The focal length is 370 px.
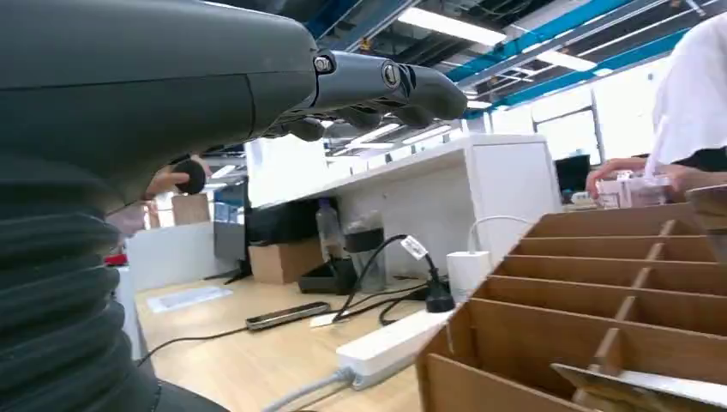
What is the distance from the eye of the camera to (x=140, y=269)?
1.524 metres

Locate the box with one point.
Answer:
(600, 318)

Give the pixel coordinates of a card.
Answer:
(652, 387)

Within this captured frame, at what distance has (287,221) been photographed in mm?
1097

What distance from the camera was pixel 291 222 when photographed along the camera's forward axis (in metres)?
1.101

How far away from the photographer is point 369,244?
29.94 inches

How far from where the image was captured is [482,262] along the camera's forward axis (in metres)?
0.451
